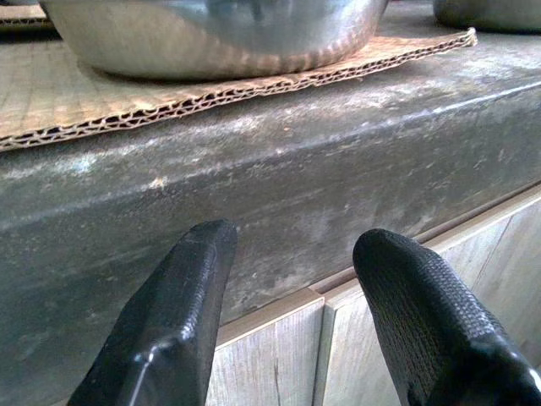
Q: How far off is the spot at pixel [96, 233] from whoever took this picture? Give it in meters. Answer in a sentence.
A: From where the picture was taken, the spot at pixel [96, 233] is about 0.093 meters away.
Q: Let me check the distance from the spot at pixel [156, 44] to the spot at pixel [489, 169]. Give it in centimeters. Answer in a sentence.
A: As the crow flies, the spot at pixel [156, 44] to the spot at pixel [489, 169] is 17.9 centimeters.
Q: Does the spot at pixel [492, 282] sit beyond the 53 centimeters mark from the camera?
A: no
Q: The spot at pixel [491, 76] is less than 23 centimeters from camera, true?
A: yes
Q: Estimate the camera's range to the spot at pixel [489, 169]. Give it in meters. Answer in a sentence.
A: From where the picture was taken, the spot at pixel [489, 169] is about 0.189 meters away.
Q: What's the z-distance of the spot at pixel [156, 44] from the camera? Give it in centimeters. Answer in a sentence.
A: The z-distance from the camera to the spot at pixel [156, 44] is 12.6 centimeters.
